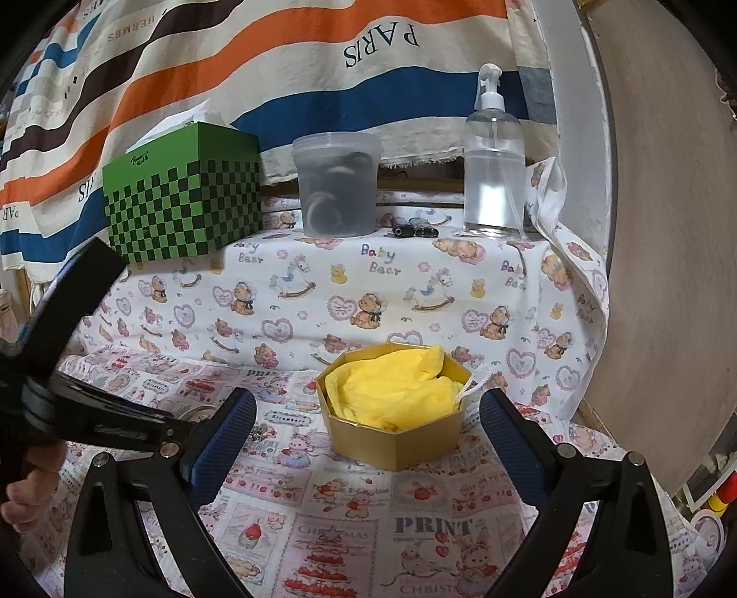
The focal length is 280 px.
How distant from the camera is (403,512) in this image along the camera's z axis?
14.4 centimetres

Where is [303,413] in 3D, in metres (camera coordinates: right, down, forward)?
(-0.060, 0.096, 0.245)

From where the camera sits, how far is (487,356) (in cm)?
28.5

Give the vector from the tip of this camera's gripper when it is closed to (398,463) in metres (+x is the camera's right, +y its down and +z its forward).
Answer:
(0.019, 0.070, 0.046)

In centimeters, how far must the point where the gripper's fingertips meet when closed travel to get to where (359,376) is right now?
13.0

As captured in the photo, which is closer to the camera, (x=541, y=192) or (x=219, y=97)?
(x=541, y=192)

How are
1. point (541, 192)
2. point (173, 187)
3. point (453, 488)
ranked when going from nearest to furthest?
point (453, 488)
point (173, 187)
point (541, 192)

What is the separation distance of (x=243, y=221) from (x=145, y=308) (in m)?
0.189

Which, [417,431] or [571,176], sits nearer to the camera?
[417,431]

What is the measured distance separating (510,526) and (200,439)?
0.183 metres

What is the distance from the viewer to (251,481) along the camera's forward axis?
16.7cm

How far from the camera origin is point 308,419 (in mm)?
239

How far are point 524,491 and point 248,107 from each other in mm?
439

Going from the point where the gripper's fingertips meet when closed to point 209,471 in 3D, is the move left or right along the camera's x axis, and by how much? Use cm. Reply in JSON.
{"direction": "left", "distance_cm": 4.8}

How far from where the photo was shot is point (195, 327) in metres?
0.303

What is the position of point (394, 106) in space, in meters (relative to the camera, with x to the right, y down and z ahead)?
(0.030, -0.230, 0.257)

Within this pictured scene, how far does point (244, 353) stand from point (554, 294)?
1.161 feet

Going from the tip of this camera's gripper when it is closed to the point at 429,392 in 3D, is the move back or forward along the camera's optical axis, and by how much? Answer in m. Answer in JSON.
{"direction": "forward", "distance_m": 0.066}

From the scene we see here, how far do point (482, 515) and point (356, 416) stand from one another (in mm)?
116

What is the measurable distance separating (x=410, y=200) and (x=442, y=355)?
0.206m

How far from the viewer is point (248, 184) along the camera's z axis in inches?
11.83

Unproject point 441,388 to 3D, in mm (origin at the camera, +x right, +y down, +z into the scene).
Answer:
(53, 57, 196)

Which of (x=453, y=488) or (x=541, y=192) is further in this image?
(x=541, y=192)

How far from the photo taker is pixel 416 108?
25.1 centimetres

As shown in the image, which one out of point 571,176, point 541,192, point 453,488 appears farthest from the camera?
point 571,176

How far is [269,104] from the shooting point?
0.876 ft

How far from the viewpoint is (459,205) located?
34.6cm
